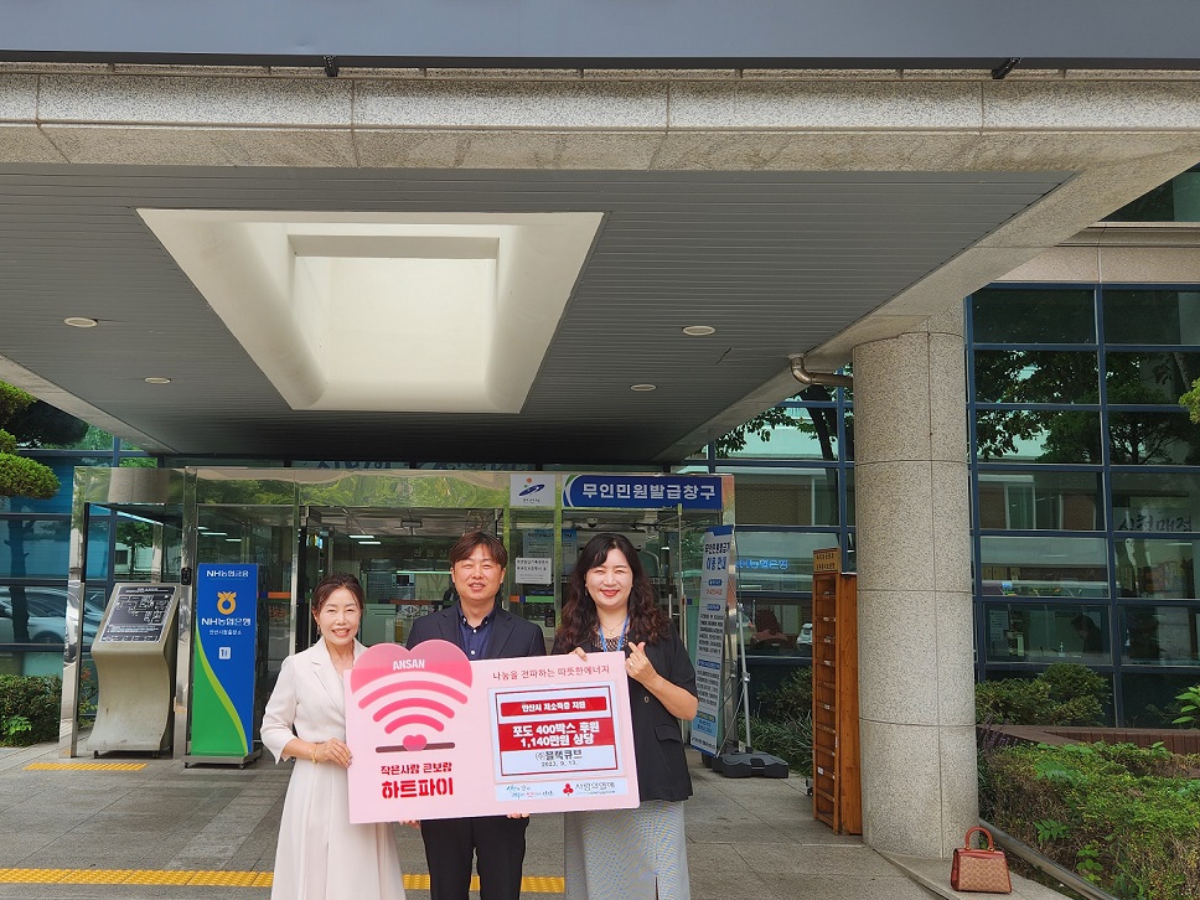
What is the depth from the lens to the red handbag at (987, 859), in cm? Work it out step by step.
Opposite edges: (980, 824), (980, 892)
Physical span across the view ~ 33.2 cm
Span in pixels = 892 - 824 = 68 px
Focal length ~ 1150 px
Distance = focal length * physical span / span in pixels = 1150 * 33.2 / 68 = 561.5 cm
